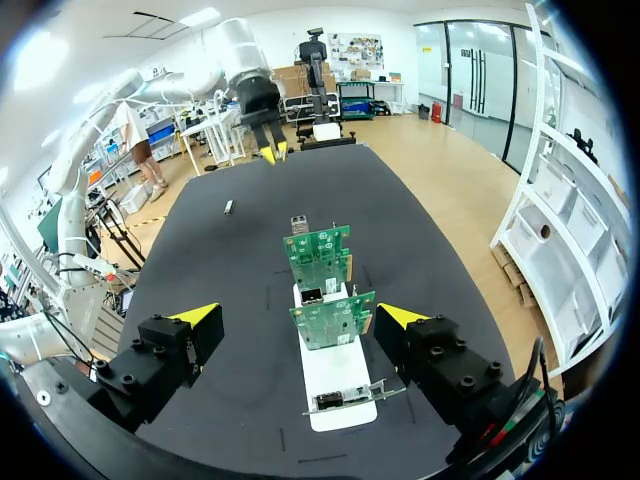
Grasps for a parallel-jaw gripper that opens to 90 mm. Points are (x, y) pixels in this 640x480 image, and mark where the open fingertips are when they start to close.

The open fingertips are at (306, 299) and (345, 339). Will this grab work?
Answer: Yes

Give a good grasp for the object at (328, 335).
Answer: [[283, 324], [380, 307]]

